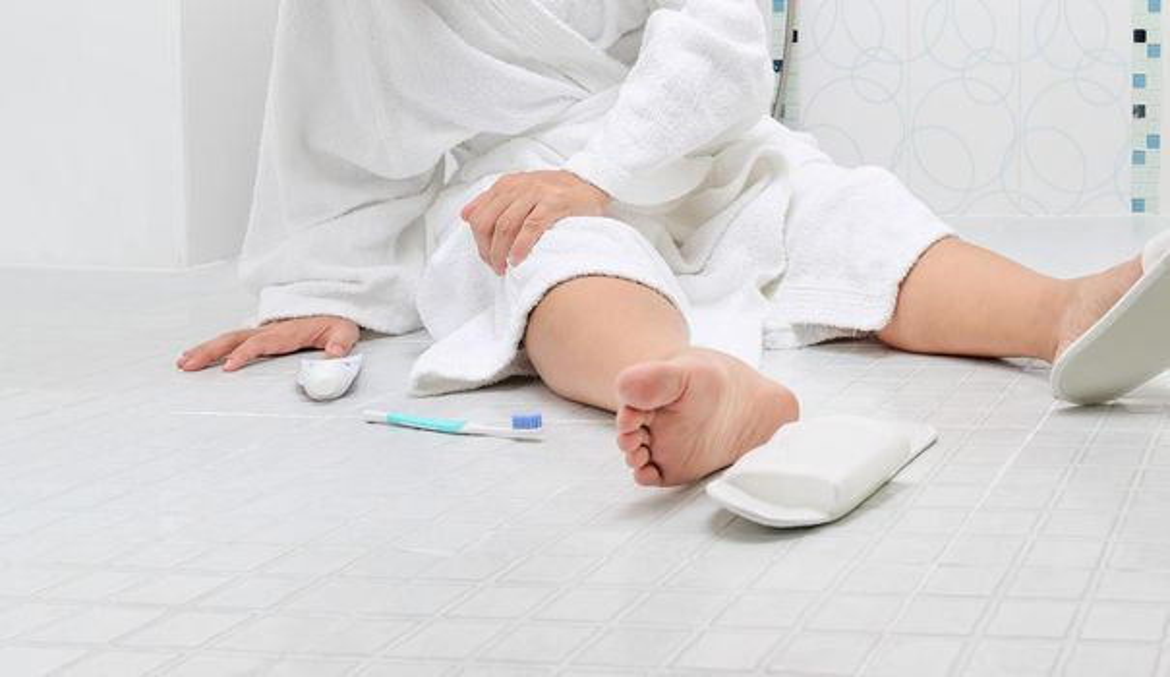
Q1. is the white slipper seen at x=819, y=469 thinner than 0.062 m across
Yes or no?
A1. no

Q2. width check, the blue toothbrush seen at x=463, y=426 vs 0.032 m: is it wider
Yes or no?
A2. no

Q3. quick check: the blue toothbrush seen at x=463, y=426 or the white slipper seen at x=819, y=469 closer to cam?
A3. the white slipper

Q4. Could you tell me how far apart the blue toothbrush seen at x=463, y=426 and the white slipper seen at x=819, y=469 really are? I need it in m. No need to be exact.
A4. 0.5 m

